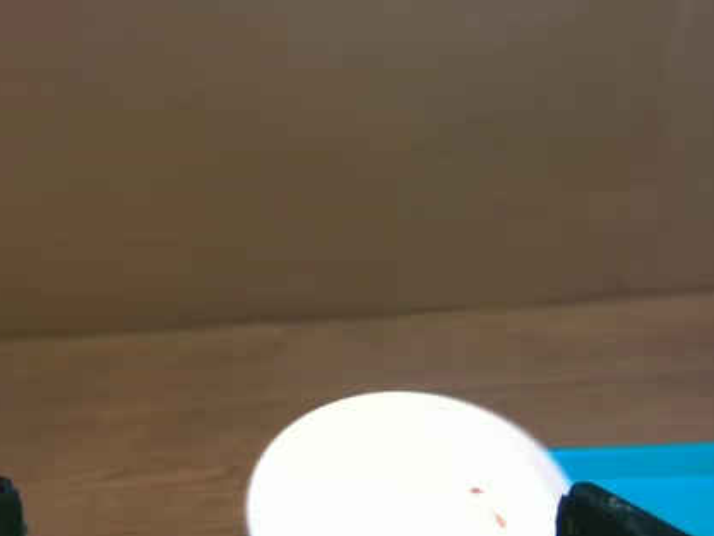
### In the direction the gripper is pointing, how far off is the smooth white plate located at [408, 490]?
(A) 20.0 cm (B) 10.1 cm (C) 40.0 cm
A

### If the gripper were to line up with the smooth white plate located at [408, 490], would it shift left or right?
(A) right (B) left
A

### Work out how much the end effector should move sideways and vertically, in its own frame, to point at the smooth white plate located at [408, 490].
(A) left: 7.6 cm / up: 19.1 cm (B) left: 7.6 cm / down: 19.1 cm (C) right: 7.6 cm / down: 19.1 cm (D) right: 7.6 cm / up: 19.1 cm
C

